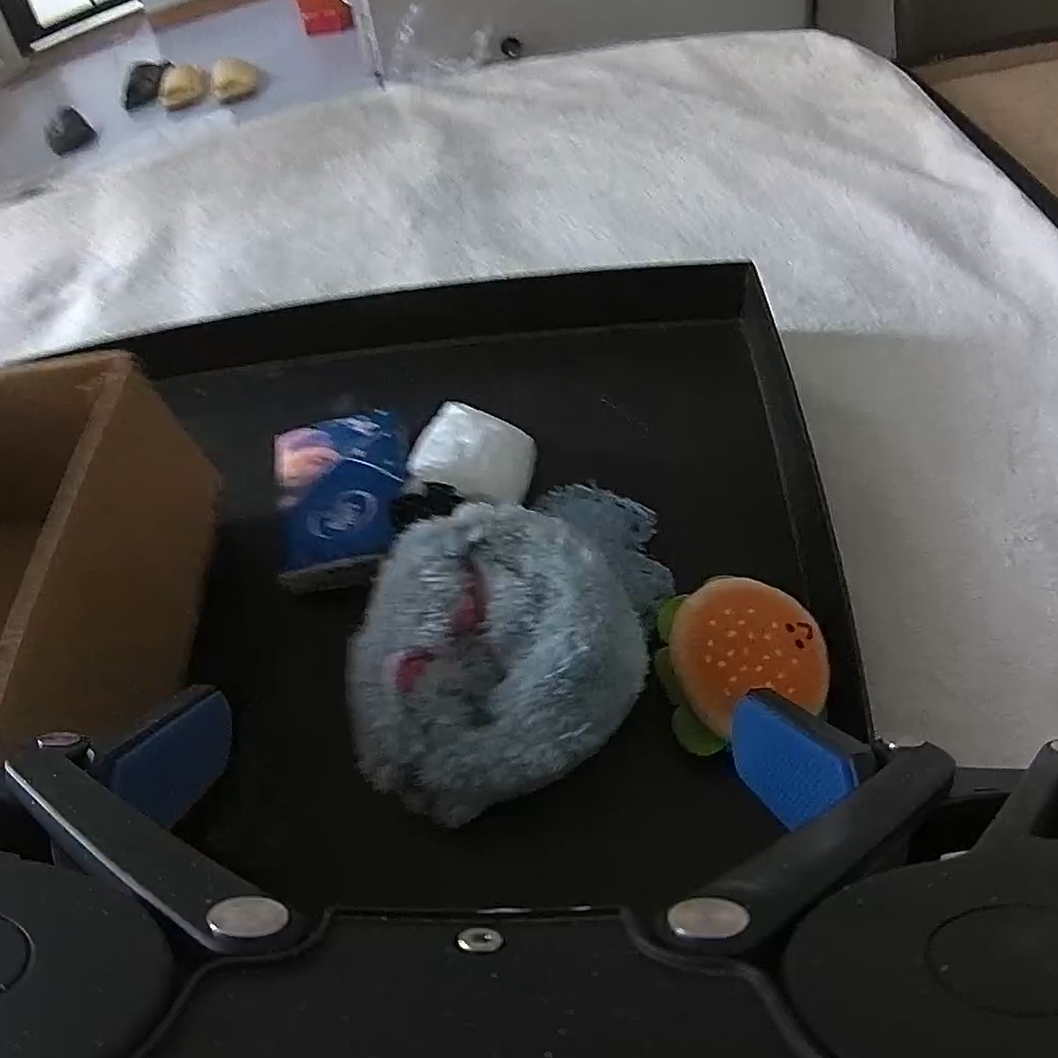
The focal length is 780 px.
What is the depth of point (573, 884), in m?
0.193
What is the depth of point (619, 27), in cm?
120.6
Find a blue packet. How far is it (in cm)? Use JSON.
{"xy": [339, 468], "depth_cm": 26.9}
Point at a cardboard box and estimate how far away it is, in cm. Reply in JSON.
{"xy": [327, 13], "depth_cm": 155.7}
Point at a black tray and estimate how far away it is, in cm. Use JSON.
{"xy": [647, 382], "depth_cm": 29.4}
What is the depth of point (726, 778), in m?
0.202
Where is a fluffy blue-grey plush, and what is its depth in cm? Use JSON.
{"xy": [496, 656], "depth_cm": 18.1}
